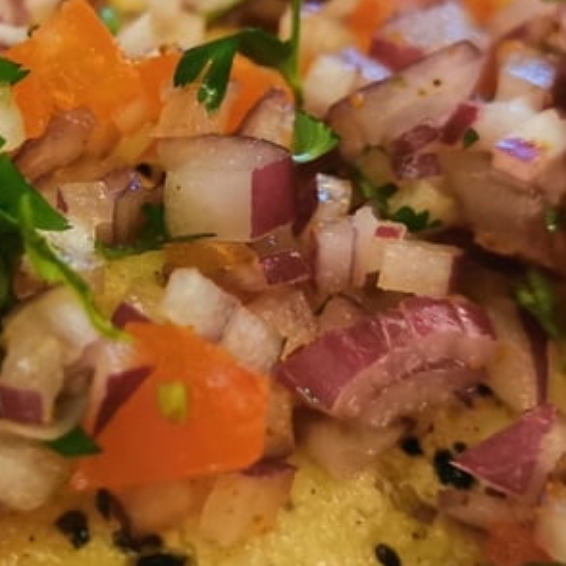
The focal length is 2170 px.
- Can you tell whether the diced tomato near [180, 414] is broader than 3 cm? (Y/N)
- N
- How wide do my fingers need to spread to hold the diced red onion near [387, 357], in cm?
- Best guess: 0.9 cm.
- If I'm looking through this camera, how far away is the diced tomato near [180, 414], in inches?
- About 7.1 in.
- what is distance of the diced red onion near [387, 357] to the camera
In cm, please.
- About 19.4 cm from the camera.
